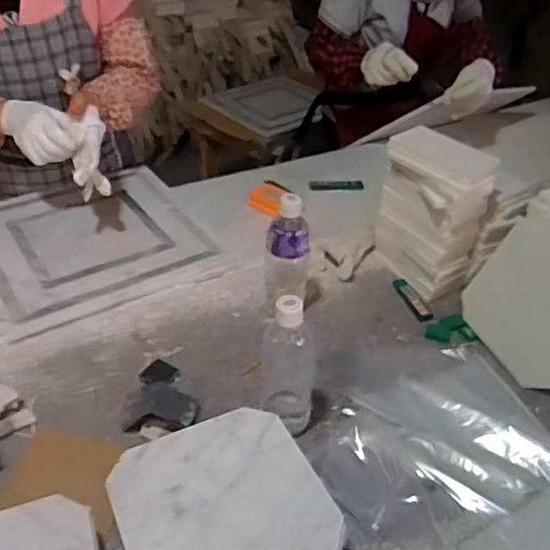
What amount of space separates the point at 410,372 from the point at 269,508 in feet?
1.153

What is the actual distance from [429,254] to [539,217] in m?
0.171

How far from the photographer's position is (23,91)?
1.086m

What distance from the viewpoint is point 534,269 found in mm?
874

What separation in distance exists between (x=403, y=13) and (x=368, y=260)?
2.353 ft

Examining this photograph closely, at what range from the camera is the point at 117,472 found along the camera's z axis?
605mm

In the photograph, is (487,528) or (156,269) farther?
(156,269)

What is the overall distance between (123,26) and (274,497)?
95.2 cm

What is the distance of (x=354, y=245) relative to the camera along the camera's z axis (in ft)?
3.360

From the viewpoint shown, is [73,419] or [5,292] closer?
[73,419]

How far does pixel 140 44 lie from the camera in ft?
3.832

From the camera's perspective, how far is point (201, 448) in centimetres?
63.4

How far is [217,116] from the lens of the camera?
2125mm

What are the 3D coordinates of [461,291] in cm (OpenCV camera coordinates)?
(30.4, 2.7, 95.8)

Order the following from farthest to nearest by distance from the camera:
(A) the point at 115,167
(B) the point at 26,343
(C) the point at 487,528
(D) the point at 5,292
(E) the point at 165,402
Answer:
(A) the point at 115,167 > (D) the point at 5,292 > (B) the point at 26,343 > (E) the point at 165,402 > (C) the point at 487,528

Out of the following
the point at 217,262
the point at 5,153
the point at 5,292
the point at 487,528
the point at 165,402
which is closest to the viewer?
the point at 487,528

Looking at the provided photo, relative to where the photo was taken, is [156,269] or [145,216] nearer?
[156,269]

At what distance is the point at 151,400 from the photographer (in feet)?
2.460

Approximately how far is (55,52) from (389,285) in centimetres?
74.5

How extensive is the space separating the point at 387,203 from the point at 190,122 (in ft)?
4.572

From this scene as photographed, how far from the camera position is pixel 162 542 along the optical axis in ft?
1.805

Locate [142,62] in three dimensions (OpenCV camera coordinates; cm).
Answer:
(-26.6, -42.8, 117.7)

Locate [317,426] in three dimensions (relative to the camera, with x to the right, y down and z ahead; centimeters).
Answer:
(5.6, 20.2, 78.2)
